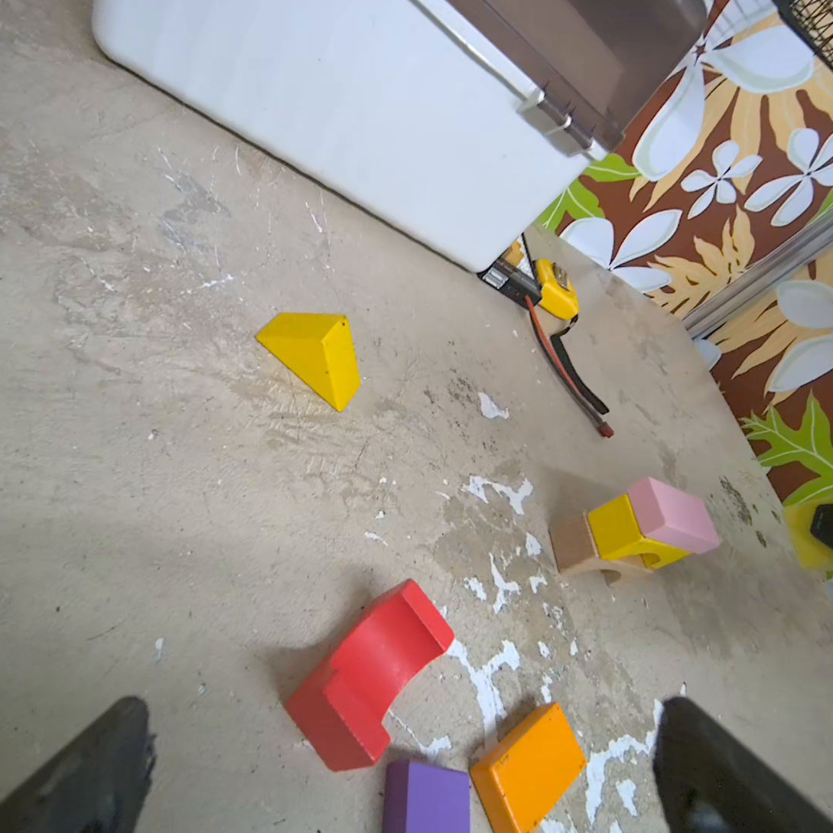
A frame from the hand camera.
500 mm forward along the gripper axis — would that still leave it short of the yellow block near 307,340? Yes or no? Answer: no
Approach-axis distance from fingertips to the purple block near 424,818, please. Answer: 47 mm
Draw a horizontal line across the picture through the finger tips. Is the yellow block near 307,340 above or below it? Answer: above
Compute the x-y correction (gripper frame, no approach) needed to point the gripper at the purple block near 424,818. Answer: right by 9 mm / down by 110 mm
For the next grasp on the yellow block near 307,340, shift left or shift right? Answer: left
